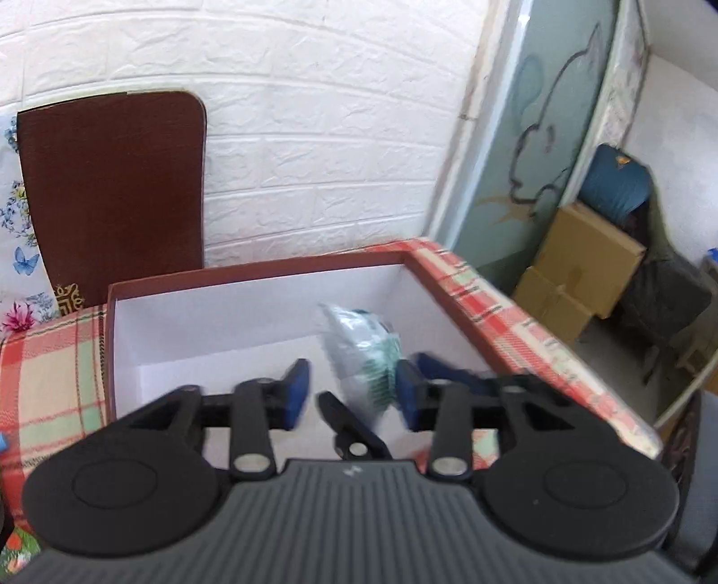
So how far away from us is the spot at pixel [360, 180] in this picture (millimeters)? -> 510mm
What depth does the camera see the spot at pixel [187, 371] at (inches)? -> 10.9in
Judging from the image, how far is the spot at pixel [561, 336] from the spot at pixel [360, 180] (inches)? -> 39.8in
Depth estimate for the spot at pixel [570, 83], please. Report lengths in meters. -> 0.705m
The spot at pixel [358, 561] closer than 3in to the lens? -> yes
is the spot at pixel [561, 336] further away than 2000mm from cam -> no
